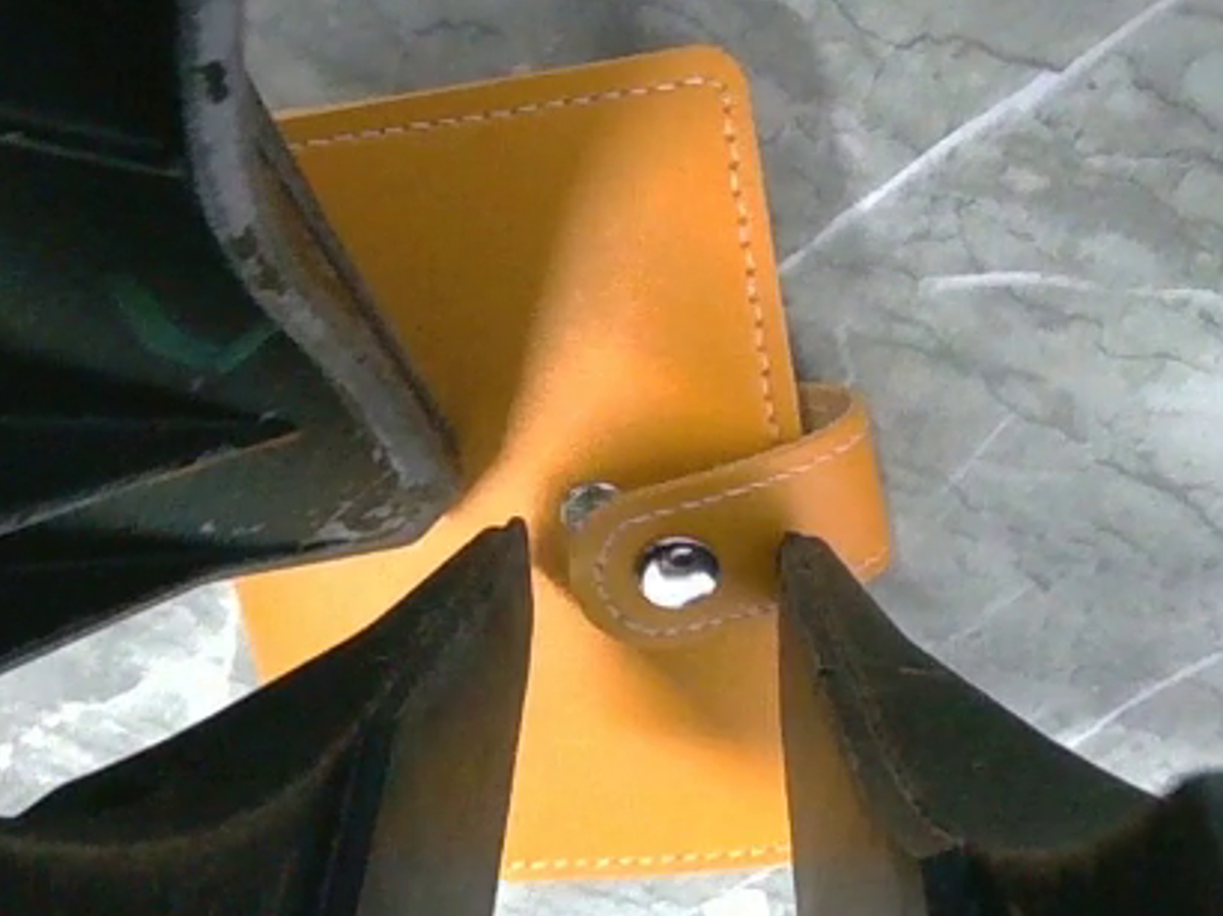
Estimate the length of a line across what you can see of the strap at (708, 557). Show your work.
True size ≈ 3.8 cm
Endpoints: (597, 623), (875, 459)
Size in the image = √((875 - 597)² + (623 - 459)²) = 323 px
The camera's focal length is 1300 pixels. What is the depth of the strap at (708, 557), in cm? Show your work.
Distance = focal length × true size / size in the image = 1300 × 3.8 / 323 = 15.3 cm
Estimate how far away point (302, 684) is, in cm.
9.6
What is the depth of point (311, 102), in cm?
15.9
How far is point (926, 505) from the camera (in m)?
0.167
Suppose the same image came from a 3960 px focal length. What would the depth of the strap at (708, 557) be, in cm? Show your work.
Distance = focal length × true size / size in the image = 3960 × 3.8 / 323 = 46.6 cm
